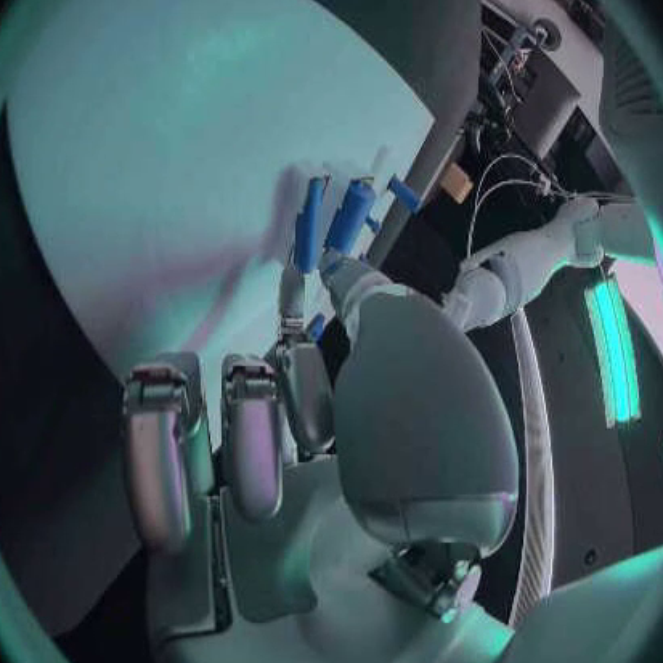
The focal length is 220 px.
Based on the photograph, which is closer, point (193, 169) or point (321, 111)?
point (193, 169)

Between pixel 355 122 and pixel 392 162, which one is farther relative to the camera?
pixel 392 162

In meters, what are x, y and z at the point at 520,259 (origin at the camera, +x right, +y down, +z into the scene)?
(0.329, -0.101, 0.284)

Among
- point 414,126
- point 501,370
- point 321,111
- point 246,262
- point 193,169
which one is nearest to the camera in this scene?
point 193,169

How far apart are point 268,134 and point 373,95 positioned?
0.280 ft

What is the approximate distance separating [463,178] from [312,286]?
192.9cm

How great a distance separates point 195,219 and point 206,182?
1.3cm

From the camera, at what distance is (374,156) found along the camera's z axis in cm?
16.5

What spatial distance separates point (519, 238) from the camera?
29.7 cm

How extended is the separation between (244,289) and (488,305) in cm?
35.6

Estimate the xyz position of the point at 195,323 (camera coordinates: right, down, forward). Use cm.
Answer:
(-7.6, -0.4, 10.7)

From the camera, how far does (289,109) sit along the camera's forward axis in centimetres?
7.5

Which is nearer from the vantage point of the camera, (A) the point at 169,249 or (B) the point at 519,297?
(A) the point at 169,249

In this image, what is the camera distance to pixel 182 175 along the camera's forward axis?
0.06 m

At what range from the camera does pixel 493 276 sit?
297mm

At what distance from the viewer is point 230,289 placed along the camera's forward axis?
120 millimetres

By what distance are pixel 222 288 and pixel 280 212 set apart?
0.05 m

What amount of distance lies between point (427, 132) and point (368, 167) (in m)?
0.18

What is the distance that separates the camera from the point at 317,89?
3.05 inches

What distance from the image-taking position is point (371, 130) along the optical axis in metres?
0.14

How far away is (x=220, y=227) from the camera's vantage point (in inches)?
3.41

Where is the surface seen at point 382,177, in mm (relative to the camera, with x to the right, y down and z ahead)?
(56, -134, 209)

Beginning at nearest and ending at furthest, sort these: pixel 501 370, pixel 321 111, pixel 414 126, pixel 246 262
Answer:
pixel 321 111
pixel 246 262
pixel 414 126
pixel 501 370
